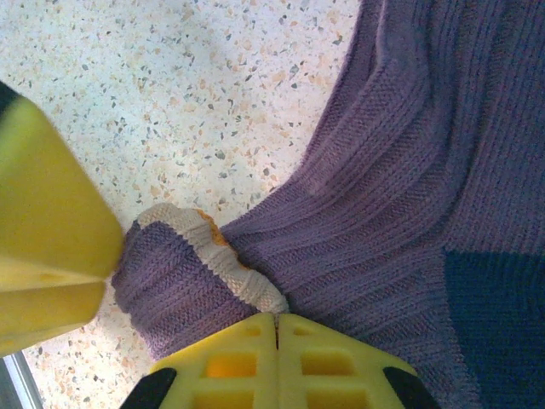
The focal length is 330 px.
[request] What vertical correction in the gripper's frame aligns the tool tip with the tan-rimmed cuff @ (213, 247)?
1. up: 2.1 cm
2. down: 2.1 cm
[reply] 1
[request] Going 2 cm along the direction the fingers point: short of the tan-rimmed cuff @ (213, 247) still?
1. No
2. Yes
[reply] 1
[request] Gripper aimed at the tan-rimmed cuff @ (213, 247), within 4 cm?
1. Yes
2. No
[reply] 1
